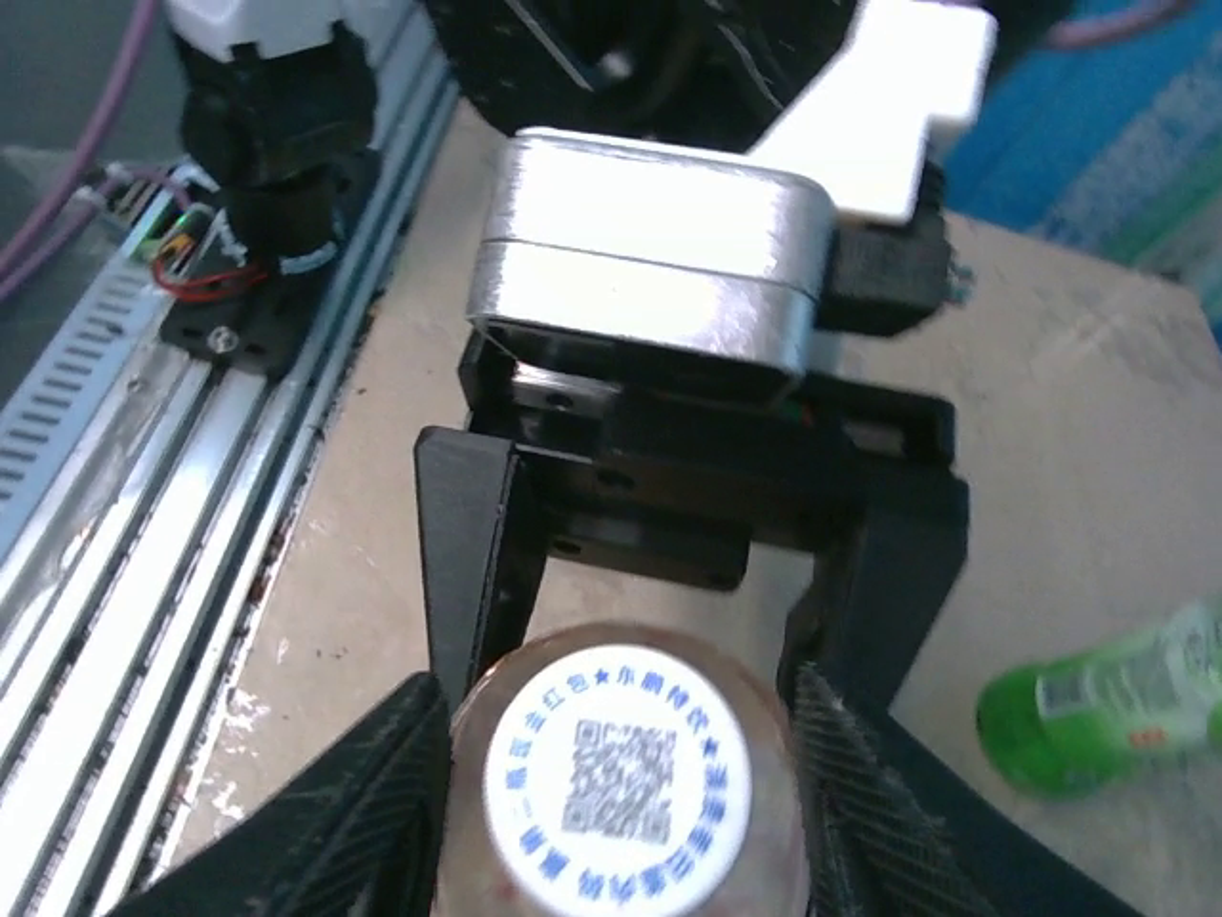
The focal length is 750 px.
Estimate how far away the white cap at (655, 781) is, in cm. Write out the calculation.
True span: about 2.9 cm
Edge pixels: (484, 781), (751, 781)
Span in pixels = 751 - 484 = 267 px
Distance from the camera = focal length * true span / span in pixels = 750 * 2.9 / 267 = 8.1 cm
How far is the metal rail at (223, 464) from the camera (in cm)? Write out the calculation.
True span: about 10.8 cm
Edge pixels: (95, 412), (293, 493)
Span in pixels = sqrt((293 - 95)^2 + (493 - 412)^2) = 214 px
Distance from the camera = focal length * true span / span in pixels = 750 * 10.8 / 214 = 37.9 cm
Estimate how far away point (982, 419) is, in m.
0.550
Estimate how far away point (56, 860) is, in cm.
29.1
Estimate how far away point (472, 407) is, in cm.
15.9
